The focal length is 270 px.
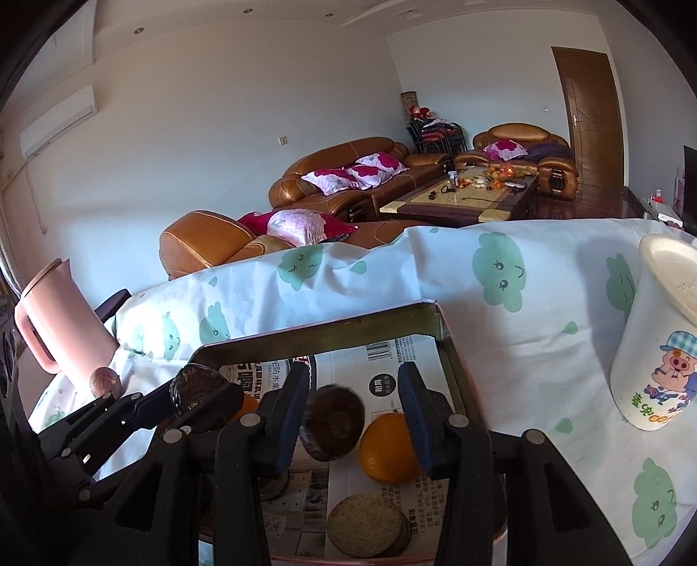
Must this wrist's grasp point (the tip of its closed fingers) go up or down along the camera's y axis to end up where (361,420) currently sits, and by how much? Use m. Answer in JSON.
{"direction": "down", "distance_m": 0.035}

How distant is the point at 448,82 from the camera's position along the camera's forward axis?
2.868 metres

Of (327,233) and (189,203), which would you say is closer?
(327,233)

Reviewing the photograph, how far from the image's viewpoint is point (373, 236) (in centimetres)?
138.2

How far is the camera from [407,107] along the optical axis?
11.570 feet

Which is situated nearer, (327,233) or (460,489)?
(460,489)

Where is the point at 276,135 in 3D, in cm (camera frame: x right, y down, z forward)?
(-78.6, -172.3, 234.3)

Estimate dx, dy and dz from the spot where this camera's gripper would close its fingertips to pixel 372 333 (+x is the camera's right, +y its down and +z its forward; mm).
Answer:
(14, -12, 65)

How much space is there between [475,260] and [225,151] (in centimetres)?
262.5

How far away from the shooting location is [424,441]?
6.9cm

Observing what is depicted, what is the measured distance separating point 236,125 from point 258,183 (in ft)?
2.202

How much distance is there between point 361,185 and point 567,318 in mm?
2404

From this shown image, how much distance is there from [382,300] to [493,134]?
389.0cm

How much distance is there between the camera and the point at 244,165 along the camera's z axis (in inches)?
87.04

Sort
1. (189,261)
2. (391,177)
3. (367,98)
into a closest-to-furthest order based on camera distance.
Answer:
1. (189,261)
2. (391,177)
3. (367,98)

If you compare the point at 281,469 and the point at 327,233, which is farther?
the point at 327,233

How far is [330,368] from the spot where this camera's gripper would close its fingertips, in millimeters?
76

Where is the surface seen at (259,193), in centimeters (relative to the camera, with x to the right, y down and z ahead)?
(-91.8, -106.3, 241.1)

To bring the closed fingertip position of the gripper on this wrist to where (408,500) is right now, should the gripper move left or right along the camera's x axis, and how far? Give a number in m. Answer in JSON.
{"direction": "right", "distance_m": 0.029}

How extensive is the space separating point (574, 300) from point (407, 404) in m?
0.166

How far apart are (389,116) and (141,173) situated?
11.234 ft

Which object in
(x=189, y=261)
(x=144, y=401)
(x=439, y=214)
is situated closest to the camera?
(x=144, y=401)

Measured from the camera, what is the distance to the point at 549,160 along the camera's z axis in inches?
80.05

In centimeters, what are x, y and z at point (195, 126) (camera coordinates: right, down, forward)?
(-141.7, -158.0, 173.6)

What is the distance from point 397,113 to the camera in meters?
3.451

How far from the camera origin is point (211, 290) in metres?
0.269

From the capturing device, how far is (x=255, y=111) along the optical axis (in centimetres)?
208.1
